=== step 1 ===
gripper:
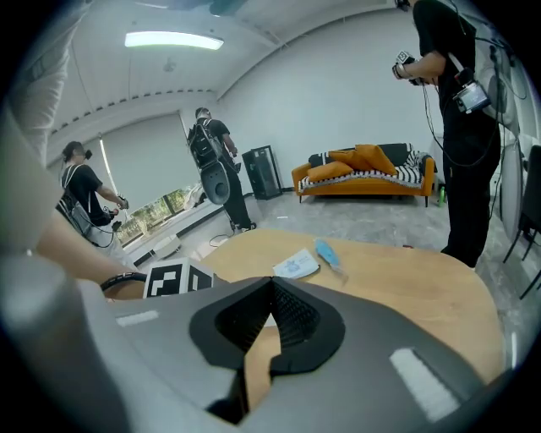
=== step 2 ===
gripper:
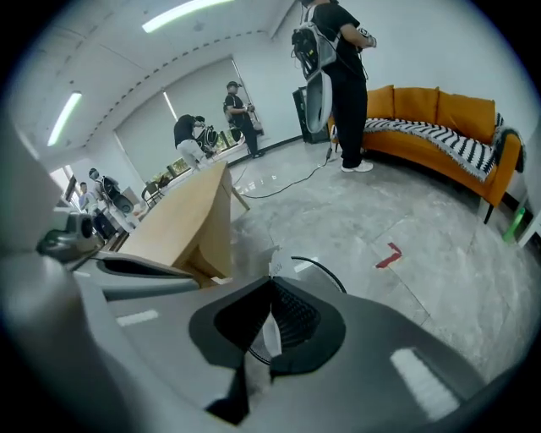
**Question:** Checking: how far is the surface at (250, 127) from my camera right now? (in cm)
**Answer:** The depth is 232.0 cm.

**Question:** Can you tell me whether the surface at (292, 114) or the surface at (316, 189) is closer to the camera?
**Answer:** The surface at (316, 189) is the nearer one.

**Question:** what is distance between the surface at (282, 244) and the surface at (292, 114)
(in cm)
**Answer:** Looks like 315.0 cm.

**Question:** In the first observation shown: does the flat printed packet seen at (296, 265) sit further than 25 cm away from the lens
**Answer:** yes

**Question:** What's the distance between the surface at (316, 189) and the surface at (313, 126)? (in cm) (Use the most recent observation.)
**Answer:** Looks like 49.6 cm.

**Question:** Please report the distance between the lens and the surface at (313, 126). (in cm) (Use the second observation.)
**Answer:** About 84.6 cm from the camera.

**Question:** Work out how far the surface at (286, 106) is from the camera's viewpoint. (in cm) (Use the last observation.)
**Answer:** Looks like 239.4 cm.

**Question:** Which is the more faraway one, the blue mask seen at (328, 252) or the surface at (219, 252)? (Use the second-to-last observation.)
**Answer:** The surface at (219, 252) is the more distant one.

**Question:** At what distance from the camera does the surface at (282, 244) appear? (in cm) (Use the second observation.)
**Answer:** I'd say 66.7 cm.

